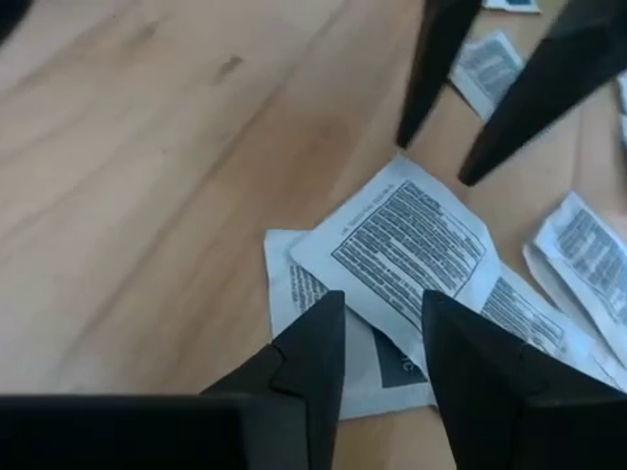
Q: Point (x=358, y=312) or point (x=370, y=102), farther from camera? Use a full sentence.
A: Comparing point (x=370, y=102) and point (x=358, y=312), the more distant object is point (x=370, y=102).
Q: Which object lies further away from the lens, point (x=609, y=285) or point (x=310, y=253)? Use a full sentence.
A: When point (x=609, y=285) and point (x=310, y=253) are compared by camera distance, the farther is point (x=609, y=285).
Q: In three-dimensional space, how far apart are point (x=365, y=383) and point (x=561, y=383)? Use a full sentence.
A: Measured in 3D, the distance from point (x=365, y=383) to point (x=561, y=383) is 6.2cm.
